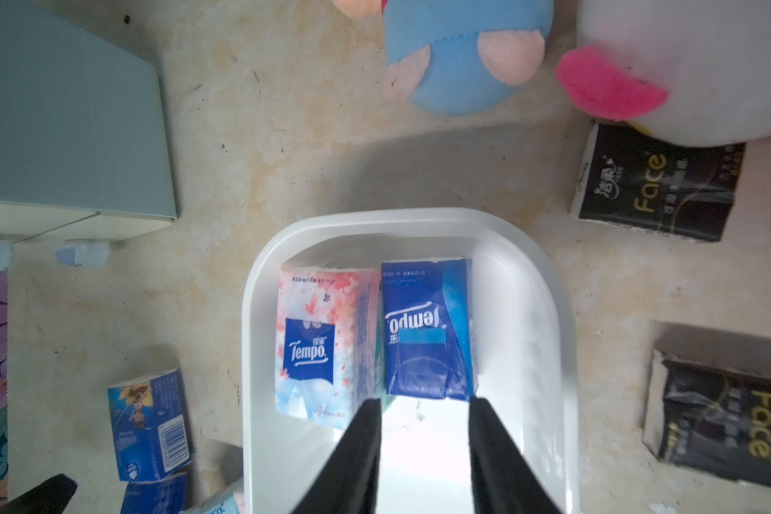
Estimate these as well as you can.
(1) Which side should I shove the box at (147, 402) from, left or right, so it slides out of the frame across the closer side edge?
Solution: right
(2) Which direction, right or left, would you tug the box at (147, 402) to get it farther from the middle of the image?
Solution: left
